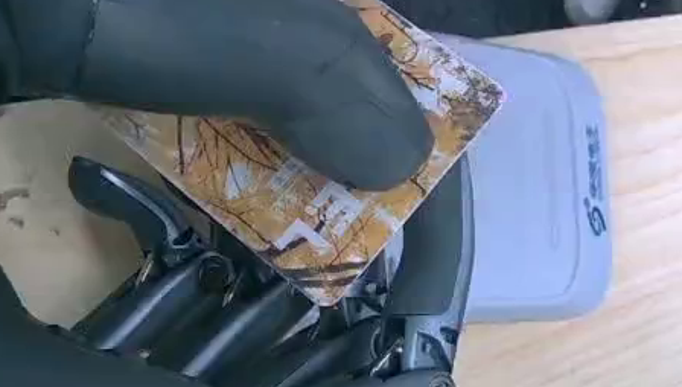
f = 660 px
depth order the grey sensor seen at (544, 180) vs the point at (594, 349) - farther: the point at (594, 349)
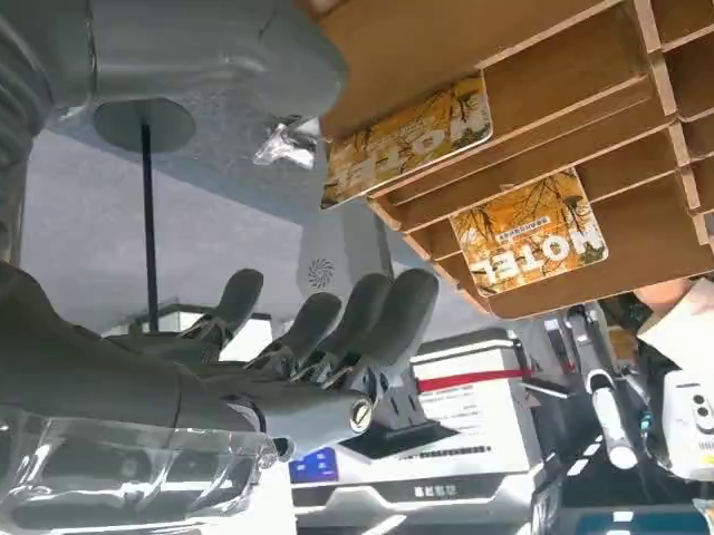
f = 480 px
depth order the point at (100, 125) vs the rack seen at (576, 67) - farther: the point at (100, 125)
